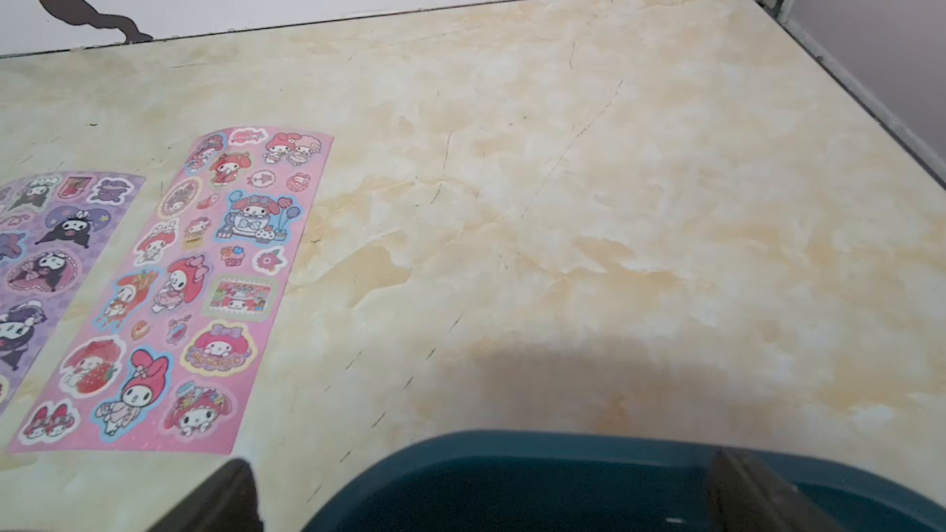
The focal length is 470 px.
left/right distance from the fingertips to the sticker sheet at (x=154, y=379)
left 13.6 cm

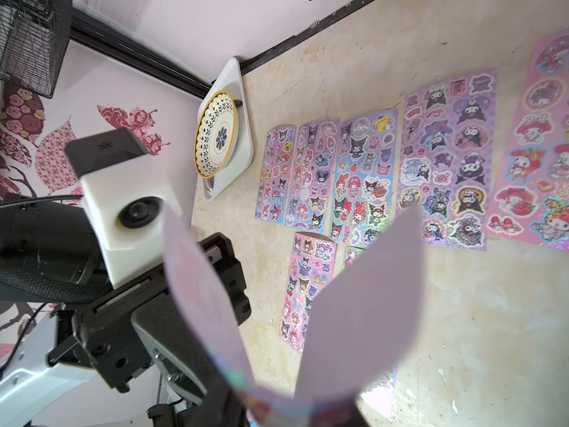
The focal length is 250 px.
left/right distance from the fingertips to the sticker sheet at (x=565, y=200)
right 23.4 cm

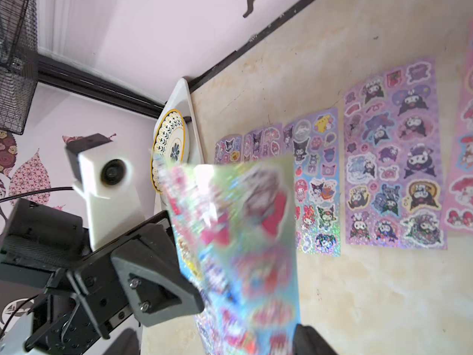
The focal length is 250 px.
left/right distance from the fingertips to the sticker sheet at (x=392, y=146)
right 17.4 cm

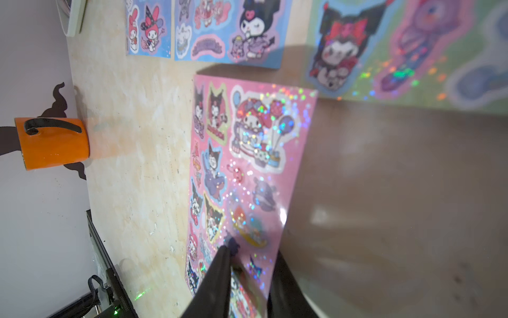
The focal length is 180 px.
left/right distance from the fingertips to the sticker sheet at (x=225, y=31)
left 1.2 cm

